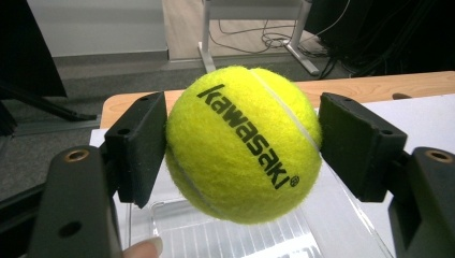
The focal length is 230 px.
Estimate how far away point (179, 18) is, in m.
2.237
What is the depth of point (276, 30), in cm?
229.3
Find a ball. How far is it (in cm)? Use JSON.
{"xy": [244, 137], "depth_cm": 8.5}
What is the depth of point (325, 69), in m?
1.799
